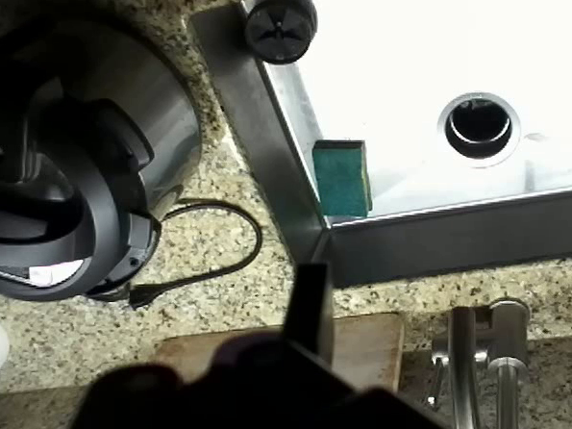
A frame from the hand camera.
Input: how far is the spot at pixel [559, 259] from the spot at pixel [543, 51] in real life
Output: They're about 26.6 cm apart.
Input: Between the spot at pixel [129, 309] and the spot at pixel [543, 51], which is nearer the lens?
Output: It's the spot at pixel [543, 51].
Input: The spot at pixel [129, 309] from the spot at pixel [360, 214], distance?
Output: Just about 36.0 cm.
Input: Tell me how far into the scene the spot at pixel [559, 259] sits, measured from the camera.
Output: I'd estimate 83.4 cm.
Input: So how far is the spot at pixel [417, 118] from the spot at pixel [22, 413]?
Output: I'd say 75.5 cm.
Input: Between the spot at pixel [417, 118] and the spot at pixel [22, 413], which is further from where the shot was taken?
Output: The spot at pixel [22, 413] is the more distant one.
